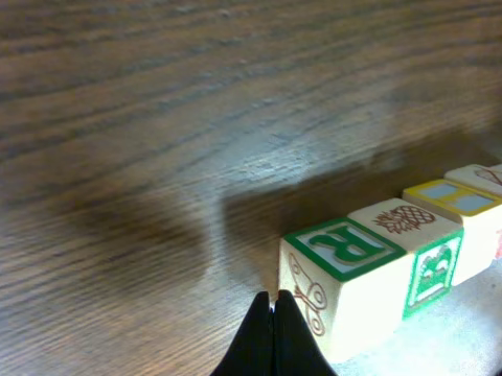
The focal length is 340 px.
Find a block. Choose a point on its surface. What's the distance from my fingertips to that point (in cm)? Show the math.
Where the fingertips would meet: at (273, 309), depth ≈ 9.5 cm
Block: at (477, 209), depth ≈ 12.8 cm
Ahead = object depth - fingertip depth = 12.8 - 9.5 = 3.3 cm
Right of the fingertips ≈ 7.7 cm
Down from the fingertips ≈ -2.6 cm
Straight-line distance = √(ahead² + right² + down²) = √(3.3² + 7.7² + (-2.6)²) = 8.8 cm
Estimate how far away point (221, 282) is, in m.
0.107
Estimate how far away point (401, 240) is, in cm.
11.3
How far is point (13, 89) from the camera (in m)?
0.064
